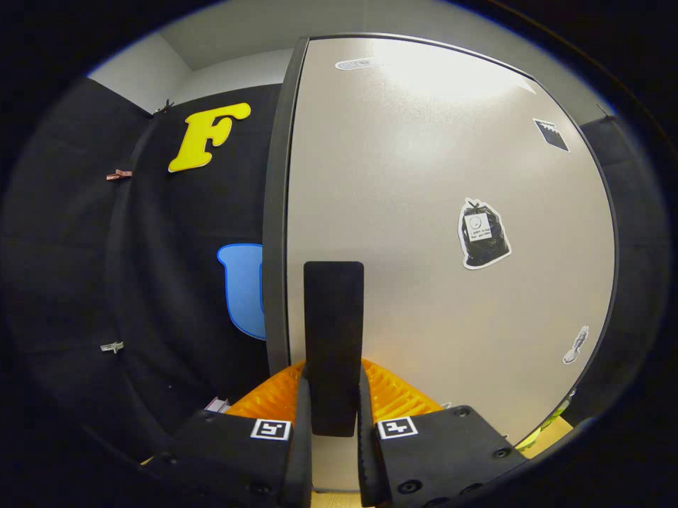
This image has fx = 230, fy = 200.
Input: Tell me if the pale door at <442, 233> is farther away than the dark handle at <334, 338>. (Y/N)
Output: Y
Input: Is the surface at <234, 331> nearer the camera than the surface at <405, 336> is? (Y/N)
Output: N
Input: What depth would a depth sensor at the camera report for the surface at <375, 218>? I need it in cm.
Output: Close to 14.6 centimeters.
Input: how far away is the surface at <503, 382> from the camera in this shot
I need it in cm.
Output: Around 13.9 centimeters.
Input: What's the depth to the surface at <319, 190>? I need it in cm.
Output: 15.1 centimeters.
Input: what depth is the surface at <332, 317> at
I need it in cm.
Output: Its depth is about 10.9 centimeters.
